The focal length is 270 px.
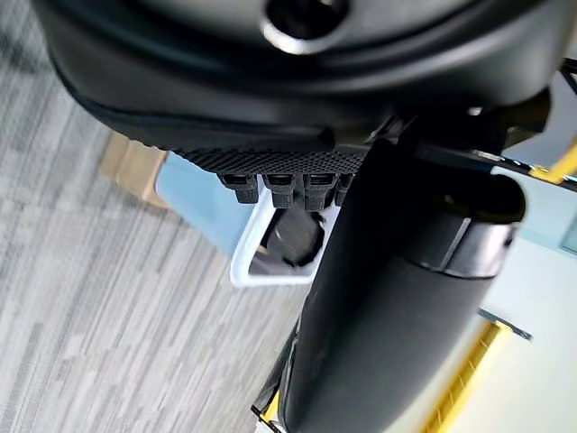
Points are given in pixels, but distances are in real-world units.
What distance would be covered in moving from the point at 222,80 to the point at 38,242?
0.827m

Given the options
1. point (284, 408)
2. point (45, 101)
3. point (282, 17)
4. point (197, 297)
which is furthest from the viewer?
point (197, 297)

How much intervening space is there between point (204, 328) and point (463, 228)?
1434mm

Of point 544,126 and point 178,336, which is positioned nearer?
point 544,126

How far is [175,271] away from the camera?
1.000 m

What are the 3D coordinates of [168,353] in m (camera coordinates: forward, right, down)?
(1.168, -0.572, 0.538)

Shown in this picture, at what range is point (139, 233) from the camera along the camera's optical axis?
0.817 meters

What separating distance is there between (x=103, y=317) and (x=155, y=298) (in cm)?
16.7

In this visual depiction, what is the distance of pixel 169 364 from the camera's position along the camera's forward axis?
1.210 metres

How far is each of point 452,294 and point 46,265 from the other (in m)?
0.890

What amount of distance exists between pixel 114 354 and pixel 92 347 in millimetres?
103

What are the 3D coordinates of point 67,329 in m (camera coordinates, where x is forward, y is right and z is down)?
(0.767, -0.665, 0.289)

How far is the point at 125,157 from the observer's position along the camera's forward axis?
62.3 cm

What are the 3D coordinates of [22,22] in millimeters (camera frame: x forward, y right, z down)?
(446, -482, -355)

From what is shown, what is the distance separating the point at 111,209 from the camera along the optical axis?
0.722 meters

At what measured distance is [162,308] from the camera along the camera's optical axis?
1.031 m

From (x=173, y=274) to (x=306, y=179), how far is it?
1.010 m

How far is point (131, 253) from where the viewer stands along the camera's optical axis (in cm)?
82.4

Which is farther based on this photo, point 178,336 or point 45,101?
point 178,336

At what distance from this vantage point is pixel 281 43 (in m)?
0.043

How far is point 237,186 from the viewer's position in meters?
0.144

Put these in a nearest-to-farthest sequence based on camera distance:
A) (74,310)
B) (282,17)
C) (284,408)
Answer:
(282,17)
(284,408)
(74,310)
